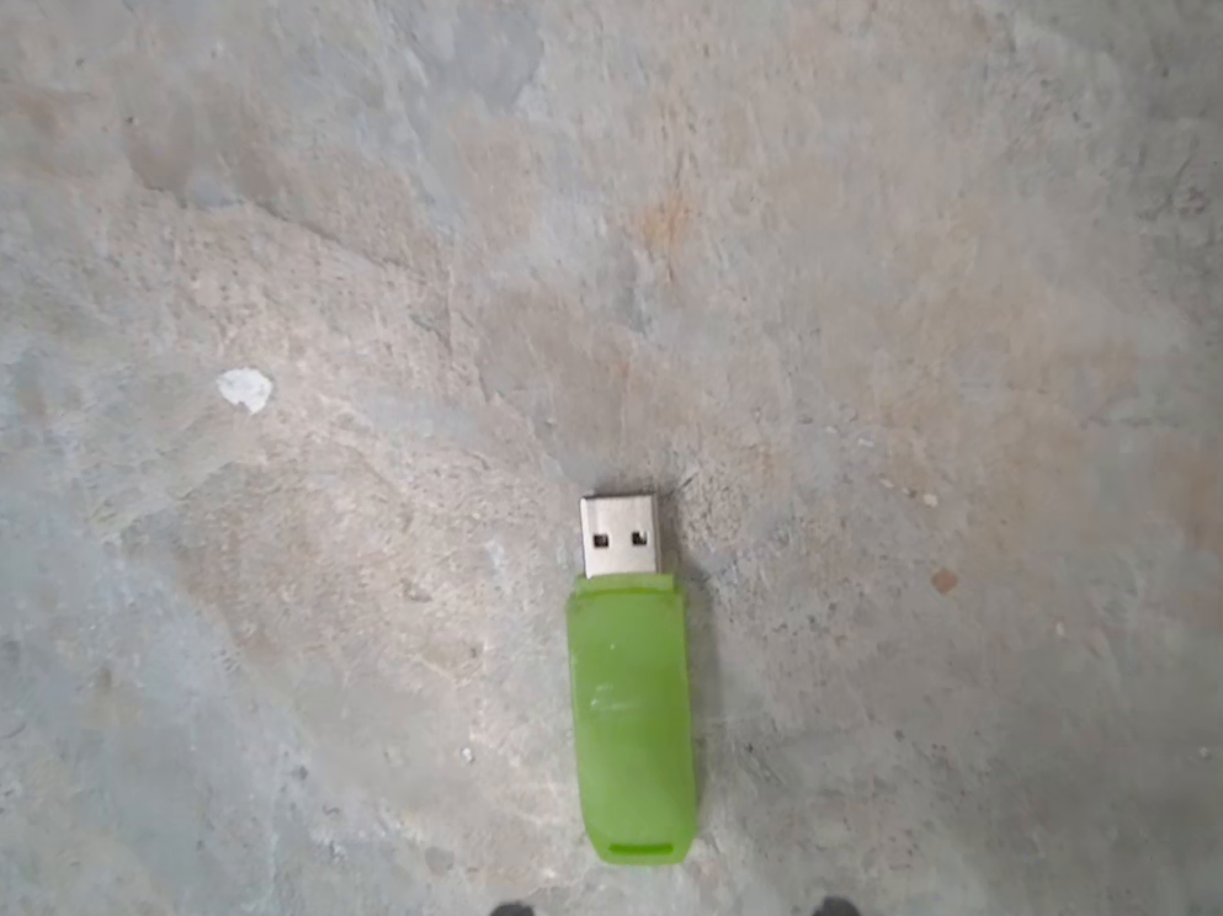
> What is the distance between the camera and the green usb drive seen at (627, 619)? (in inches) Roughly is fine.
5 in
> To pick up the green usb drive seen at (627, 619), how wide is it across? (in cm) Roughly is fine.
2 cm
